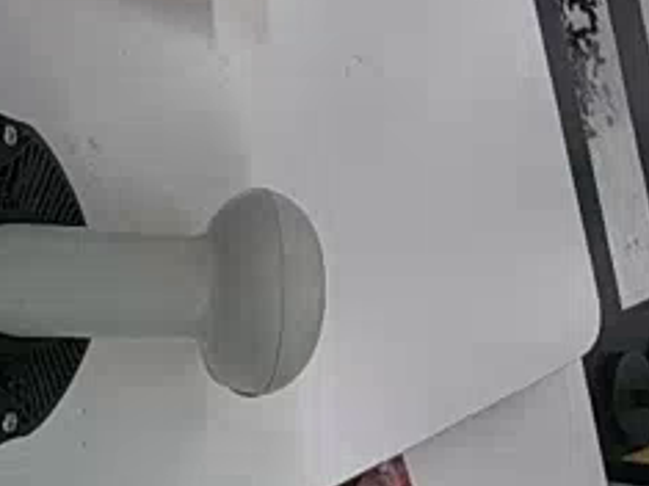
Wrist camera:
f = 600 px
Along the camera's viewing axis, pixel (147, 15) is 0.264 metres out.
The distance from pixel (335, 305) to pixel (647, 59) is 2.843 metres.
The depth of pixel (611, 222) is 2.245 metres.
